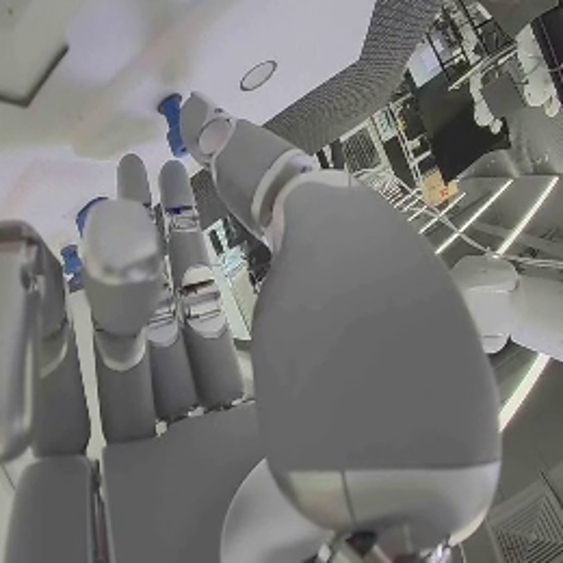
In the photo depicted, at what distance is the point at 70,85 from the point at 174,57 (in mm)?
39

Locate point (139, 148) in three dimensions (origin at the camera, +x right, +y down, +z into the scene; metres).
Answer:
(-0.075, -0.055, 0.136)

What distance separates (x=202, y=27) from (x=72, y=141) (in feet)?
0.216

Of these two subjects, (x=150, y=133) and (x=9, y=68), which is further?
(x=150, y=133)

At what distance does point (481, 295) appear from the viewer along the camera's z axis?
388 mm

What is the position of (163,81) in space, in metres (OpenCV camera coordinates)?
(-0.047, -0.063, 0.099)

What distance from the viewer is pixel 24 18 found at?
3.2 cm

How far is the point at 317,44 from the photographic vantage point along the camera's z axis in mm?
151

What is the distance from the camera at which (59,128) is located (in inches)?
3.31

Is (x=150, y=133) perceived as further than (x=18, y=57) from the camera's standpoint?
Yes

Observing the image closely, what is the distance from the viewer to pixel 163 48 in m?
0.083

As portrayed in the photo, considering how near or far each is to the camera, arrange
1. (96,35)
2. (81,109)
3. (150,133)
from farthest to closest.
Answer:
1. (150,133)
2. (81,109)
3. (96,35)

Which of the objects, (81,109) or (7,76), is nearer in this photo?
(7,76)

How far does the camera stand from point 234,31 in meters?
0.098

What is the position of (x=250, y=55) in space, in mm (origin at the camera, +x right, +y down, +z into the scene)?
(-14, -85, 120)

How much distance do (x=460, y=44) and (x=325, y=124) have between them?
2536mm

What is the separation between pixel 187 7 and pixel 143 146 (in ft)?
0.257

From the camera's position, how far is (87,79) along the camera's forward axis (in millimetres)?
73

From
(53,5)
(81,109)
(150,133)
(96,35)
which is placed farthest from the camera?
(150,133)

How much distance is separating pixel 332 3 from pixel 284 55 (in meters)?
0.035

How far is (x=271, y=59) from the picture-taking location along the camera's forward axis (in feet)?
0.443

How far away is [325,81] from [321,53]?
7.2 cm

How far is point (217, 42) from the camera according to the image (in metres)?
0.098
